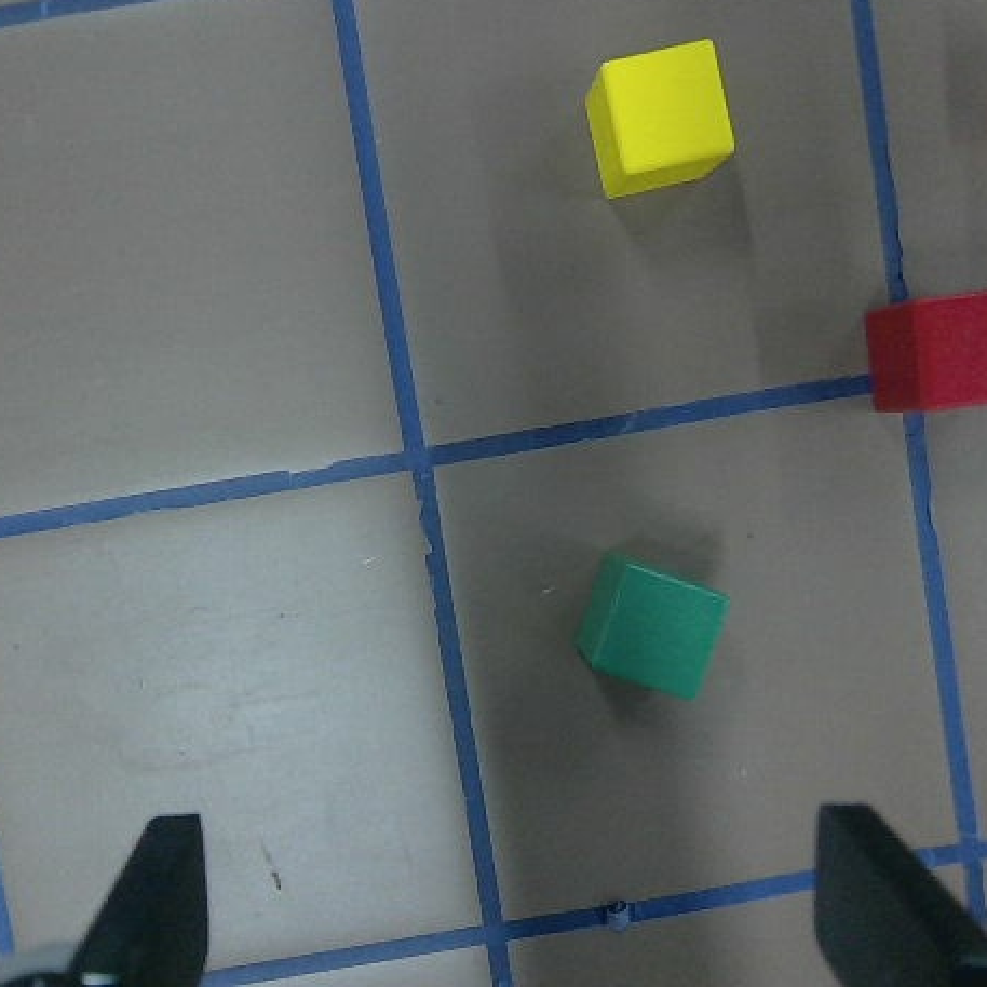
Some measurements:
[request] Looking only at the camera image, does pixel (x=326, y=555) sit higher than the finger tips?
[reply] Yes
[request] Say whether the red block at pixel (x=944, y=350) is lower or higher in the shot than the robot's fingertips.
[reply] Higher
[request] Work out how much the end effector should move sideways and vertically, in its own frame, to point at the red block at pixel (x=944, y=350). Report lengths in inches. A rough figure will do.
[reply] Right: 8 in, then up: 3 in
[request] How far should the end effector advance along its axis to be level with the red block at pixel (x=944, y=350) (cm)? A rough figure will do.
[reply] 29 cm
